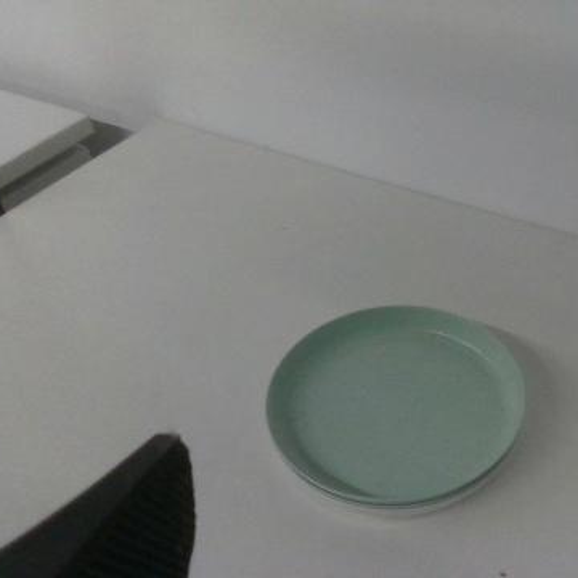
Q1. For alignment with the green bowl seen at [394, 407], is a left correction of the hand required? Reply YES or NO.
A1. NO

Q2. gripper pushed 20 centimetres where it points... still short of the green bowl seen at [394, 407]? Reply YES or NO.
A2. YES

